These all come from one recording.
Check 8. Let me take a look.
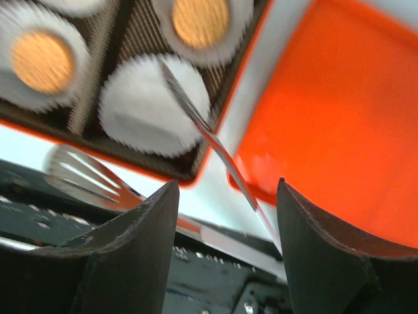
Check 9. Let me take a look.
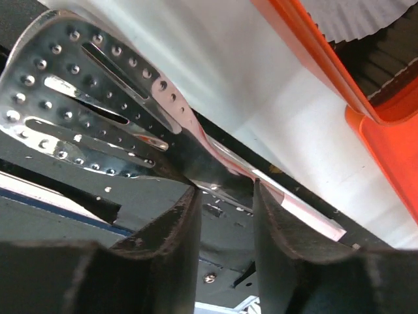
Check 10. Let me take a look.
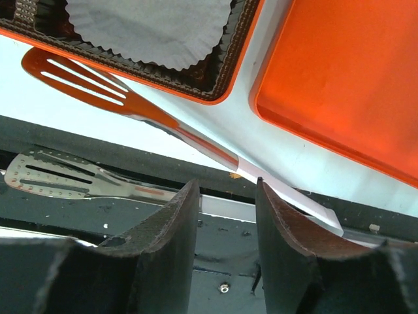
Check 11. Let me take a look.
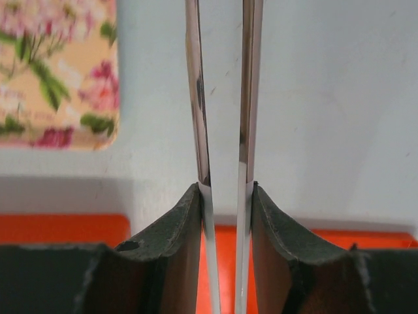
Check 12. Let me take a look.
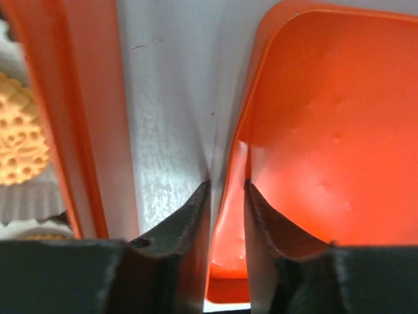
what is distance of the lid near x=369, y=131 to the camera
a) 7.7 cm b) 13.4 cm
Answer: b)
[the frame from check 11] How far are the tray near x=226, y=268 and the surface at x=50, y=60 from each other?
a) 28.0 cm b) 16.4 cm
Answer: a)
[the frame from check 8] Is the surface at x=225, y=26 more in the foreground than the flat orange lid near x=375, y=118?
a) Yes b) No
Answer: a)
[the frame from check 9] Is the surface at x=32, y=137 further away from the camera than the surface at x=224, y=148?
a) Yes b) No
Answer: b)
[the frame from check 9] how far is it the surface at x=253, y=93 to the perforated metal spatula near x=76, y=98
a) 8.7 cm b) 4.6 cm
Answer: a)
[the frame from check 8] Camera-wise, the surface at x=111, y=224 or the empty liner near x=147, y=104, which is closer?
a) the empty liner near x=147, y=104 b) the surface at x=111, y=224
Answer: b)
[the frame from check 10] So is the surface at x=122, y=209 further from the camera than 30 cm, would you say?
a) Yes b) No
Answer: b)
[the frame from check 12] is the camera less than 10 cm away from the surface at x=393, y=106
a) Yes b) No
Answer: b)
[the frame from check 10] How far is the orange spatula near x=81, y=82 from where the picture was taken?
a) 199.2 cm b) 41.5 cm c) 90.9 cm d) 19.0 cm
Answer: d)
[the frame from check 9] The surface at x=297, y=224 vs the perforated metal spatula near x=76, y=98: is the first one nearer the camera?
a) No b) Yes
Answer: b)
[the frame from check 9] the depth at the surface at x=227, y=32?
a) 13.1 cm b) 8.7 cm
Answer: a)
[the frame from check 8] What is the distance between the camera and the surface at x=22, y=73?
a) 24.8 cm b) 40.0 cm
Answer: a)
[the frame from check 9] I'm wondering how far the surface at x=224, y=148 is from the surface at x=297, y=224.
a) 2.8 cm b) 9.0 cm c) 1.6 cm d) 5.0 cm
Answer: b)
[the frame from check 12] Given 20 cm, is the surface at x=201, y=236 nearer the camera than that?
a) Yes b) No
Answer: a)
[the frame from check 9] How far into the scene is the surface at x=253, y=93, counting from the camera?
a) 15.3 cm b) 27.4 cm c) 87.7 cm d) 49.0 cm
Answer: a)
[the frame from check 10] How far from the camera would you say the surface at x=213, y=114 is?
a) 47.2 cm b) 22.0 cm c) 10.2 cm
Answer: b)
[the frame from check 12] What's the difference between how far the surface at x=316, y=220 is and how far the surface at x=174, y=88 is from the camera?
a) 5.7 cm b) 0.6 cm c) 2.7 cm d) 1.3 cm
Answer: a)
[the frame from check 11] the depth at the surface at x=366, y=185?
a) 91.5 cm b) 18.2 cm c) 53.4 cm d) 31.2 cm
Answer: d)
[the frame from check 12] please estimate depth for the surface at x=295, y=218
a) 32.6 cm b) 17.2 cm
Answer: b)
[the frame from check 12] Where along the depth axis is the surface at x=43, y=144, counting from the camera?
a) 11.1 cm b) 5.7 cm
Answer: a)
